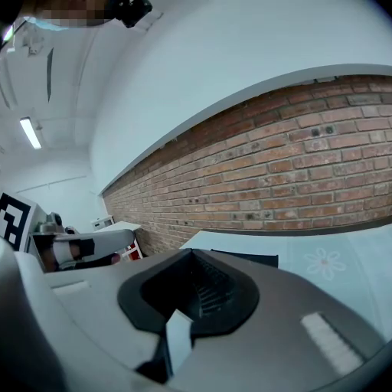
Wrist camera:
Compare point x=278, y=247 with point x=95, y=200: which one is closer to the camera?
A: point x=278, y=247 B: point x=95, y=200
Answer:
A
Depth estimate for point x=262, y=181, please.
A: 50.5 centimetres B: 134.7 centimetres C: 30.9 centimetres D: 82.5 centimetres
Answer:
A
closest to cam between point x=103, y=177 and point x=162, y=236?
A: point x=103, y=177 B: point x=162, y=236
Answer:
B
